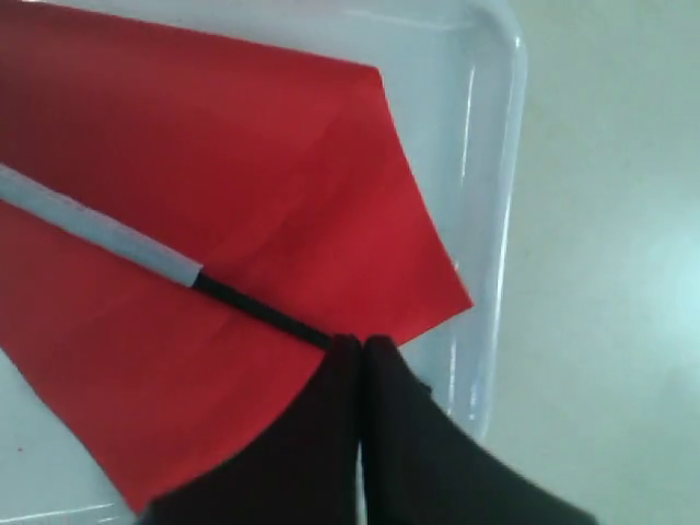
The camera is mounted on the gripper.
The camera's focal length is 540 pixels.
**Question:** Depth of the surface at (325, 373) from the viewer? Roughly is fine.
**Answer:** 4 inches

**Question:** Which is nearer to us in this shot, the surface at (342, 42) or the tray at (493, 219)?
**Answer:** the surface at (342, 42)

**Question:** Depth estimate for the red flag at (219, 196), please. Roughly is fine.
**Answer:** 7 inches

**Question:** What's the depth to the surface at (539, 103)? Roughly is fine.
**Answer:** 9 inches

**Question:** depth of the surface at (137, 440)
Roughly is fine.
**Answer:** 7 inches

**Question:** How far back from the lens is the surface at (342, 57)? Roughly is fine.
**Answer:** 7 inches

